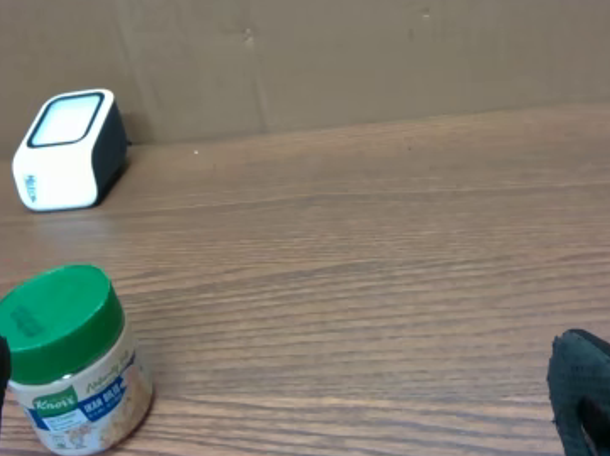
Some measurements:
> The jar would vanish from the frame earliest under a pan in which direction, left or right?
right
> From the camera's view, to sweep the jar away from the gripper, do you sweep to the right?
no
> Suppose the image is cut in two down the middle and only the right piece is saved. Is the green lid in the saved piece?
no
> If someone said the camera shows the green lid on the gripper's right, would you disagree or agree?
disagree
